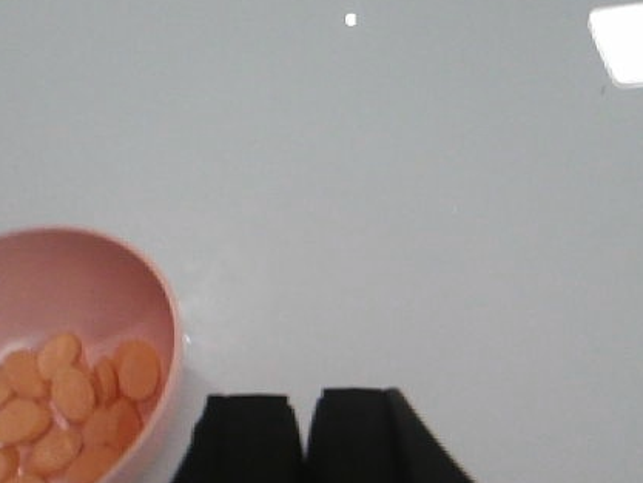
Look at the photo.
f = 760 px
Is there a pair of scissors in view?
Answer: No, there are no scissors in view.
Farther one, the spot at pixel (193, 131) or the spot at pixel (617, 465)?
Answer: spot at pixel (193, 131)
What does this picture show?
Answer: It shows a pink bowl holding orange, flattened pieces on a pale grey surface, with dark gripper fingers at the bottom edge.
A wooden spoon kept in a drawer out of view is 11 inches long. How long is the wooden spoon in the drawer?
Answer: The wooden spoon is 11 inches long.
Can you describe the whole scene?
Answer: A rounded pink container with orange, disc-like pieces inside is partly visible at the lower left. It rests on a plain, pale grey surface, most of which is empty. Two dark gripper fingers reach in from the bottom edge, and there are bright white patches near the top.
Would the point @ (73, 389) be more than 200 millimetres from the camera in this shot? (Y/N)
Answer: Y
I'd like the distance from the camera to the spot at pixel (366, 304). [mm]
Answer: 350
